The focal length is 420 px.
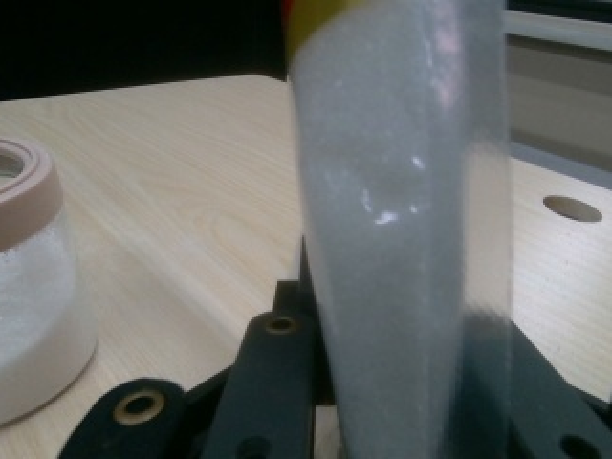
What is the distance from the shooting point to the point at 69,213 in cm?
31.1

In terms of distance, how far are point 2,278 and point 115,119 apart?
38.8cm

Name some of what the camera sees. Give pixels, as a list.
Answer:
- pouch [402,218]

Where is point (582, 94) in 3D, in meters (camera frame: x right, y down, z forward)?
(0.653, -0.319, 0.956)

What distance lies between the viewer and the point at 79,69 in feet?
2.083

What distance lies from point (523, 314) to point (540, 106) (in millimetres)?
985

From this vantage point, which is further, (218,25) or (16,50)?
(218,25)

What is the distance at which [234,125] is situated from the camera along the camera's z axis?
1.599 ft

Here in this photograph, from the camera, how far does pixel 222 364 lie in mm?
198

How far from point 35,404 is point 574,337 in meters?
0.264

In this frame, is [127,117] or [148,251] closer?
[148,251]

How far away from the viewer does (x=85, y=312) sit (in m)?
0.190

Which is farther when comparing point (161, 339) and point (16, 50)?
point (16, 50)

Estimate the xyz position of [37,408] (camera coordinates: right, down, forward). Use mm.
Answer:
(-111, 74, 175)

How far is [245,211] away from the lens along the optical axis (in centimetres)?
32.4

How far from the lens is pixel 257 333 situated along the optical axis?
3.01 inches

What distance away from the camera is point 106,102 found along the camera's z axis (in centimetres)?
53.1

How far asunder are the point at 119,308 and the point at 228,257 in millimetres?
72
